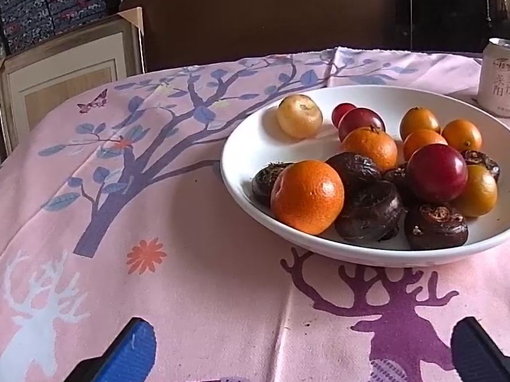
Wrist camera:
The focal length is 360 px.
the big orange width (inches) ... 1.6
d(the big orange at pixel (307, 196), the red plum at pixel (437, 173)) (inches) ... 3.2
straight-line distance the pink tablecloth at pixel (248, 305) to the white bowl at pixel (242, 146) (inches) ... 5.7
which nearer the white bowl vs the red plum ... red plum
